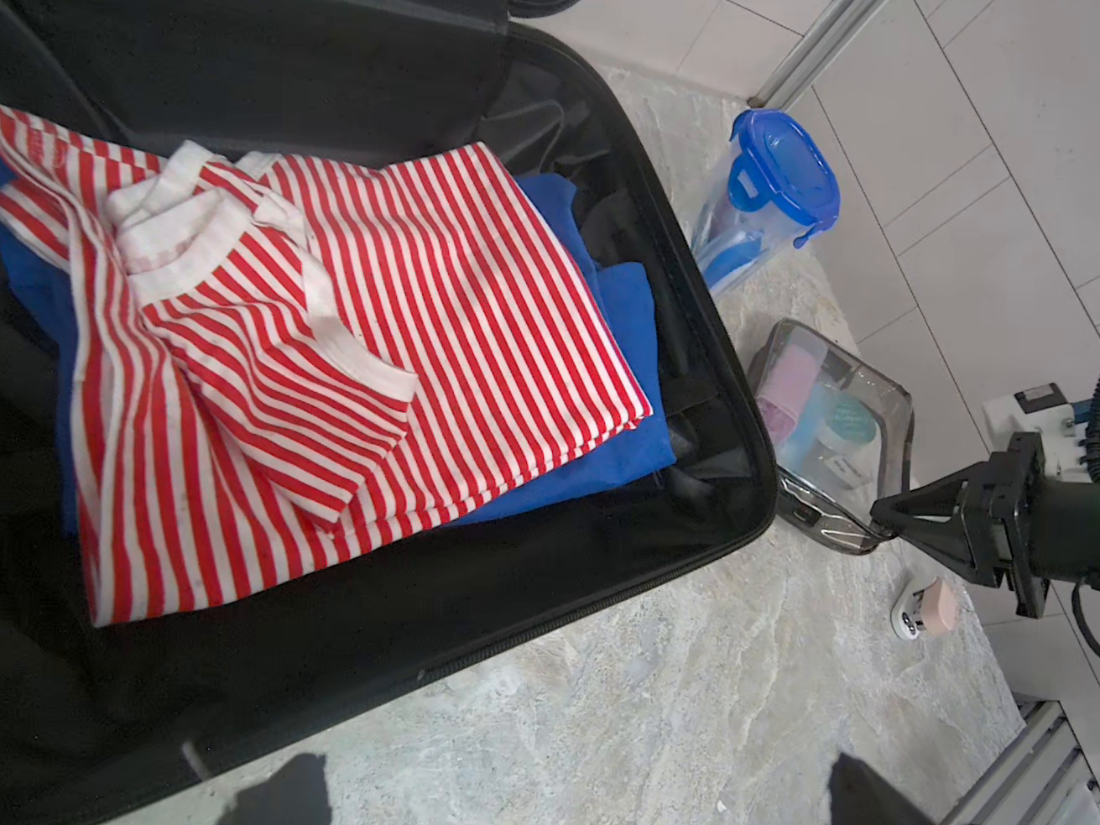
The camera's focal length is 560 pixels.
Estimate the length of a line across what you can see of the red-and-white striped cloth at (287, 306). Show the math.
Real span ≈ 22.3 cm
Edge pixels: (78, 359), (556, 240)
Apparent span = √((556 - 78)² + (359 - 240)²) = 493 px
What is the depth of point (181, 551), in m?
0.20
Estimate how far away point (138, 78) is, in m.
0.28
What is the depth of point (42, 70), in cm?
24.6
